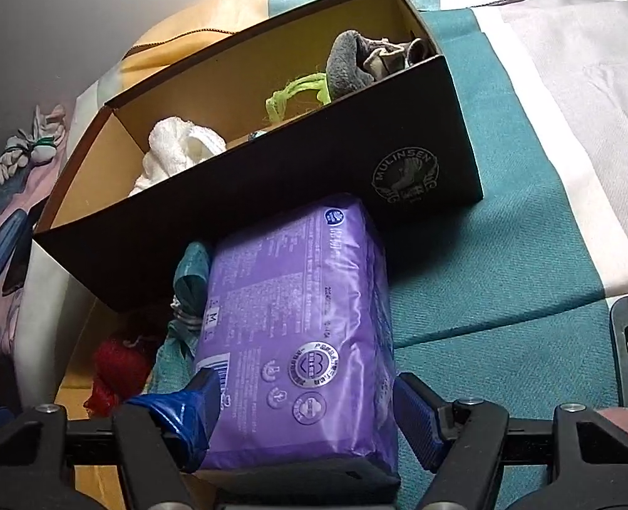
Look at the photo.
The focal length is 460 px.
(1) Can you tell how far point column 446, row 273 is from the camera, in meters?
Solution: About 0.280 m.
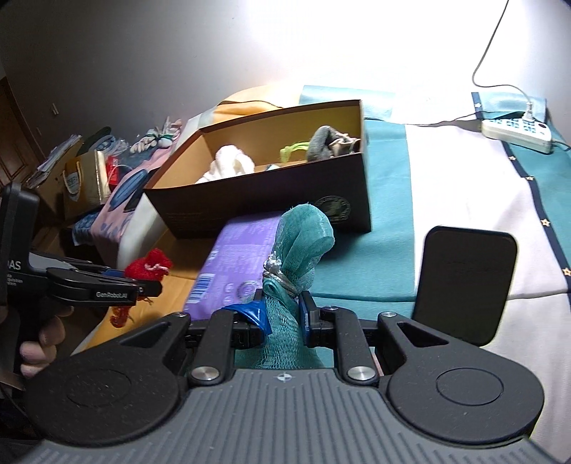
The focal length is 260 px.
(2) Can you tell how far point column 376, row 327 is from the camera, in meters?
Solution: About 0.089 m.
